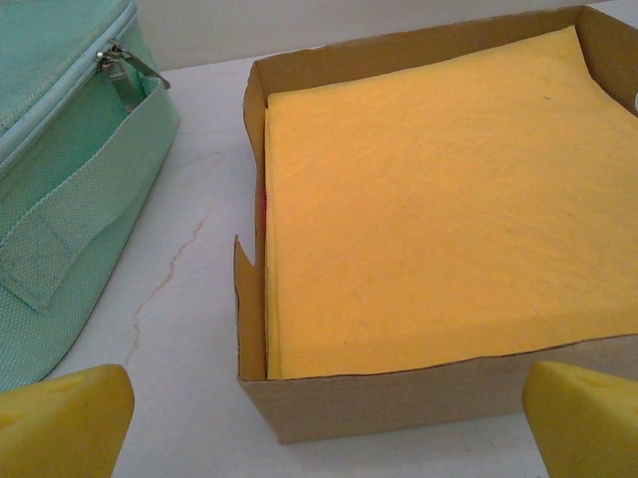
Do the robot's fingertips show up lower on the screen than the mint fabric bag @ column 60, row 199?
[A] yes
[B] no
[A]
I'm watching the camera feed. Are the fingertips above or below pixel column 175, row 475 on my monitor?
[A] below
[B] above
[B]
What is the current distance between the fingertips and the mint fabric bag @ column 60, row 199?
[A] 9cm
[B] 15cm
[B]
